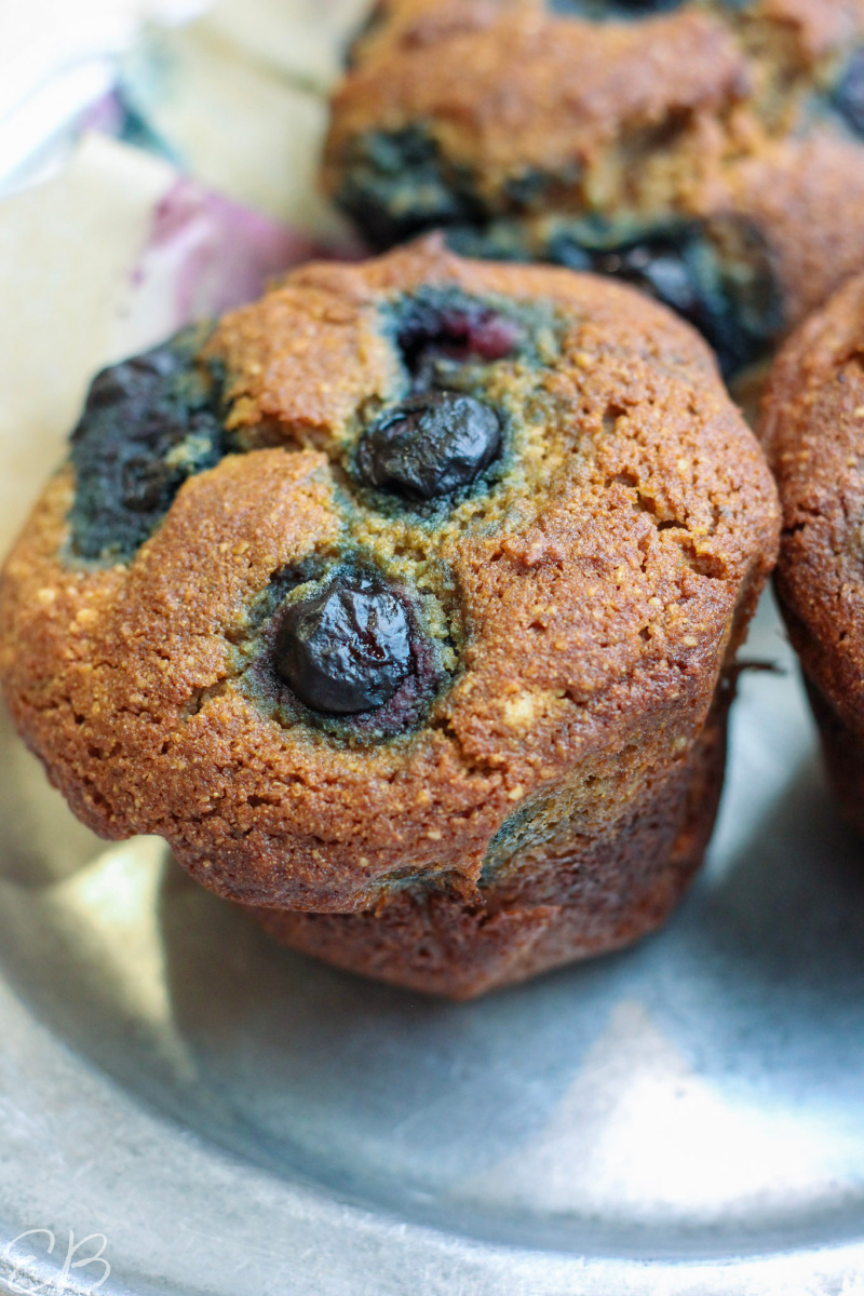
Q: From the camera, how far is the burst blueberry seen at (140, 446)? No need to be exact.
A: 6 inches
